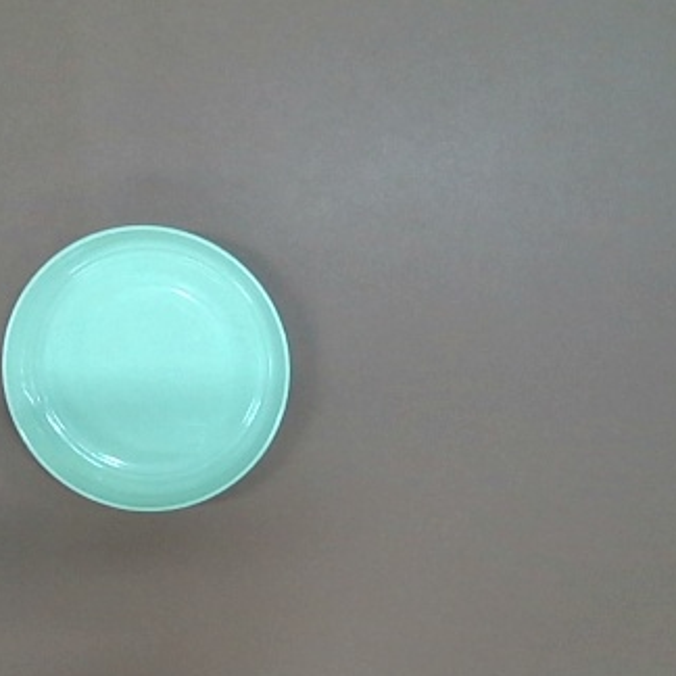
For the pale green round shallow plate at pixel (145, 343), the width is twenty centimetres.
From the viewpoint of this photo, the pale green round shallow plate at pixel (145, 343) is fifty-seven centimetres away.
